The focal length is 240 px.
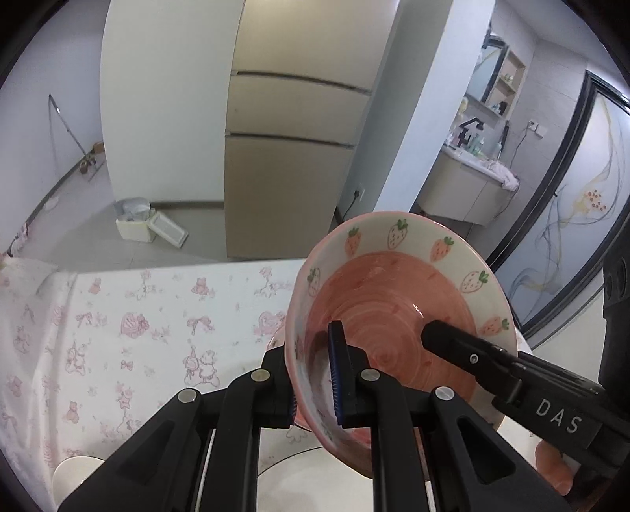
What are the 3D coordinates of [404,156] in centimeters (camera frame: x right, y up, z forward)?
(42.8, 52.5, 102.6)

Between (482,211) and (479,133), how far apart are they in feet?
1.96

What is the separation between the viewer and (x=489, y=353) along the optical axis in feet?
0.29

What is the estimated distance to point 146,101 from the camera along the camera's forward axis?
0.86 meters

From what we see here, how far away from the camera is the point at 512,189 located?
1.20m

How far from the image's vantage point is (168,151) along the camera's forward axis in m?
1.15

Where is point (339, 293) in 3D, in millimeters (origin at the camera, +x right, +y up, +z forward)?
(13, -15, 132)

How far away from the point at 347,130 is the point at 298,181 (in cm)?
29.5

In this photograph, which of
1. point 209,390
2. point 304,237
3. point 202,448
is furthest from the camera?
point 304,237

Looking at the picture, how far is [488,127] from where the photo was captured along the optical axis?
1.29 m

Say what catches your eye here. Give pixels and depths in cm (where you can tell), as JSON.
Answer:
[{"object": "white round dish", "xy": [75, 473]}, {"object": "pink bowl", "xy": [393, 299], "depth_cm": 14.3}]

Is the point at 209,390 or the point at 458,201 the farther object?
the point at 458,201

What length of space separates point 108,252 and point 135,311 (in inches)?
51.28

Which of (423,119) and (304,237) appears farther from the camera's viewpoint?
(304,237)

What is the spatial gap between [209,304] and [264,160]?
0.74m

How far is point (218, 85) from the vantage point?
37.02 inches

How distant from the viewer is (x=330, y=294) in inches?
4.98

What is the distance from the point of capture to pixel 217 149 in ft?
4.06
